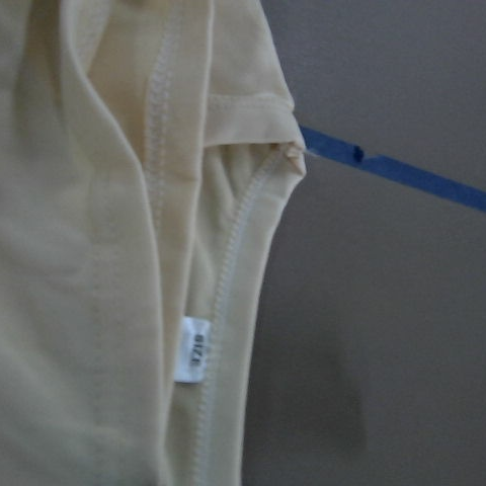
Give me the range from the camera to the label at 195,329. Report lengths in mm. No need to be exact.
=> Somewhere near 153 mm.
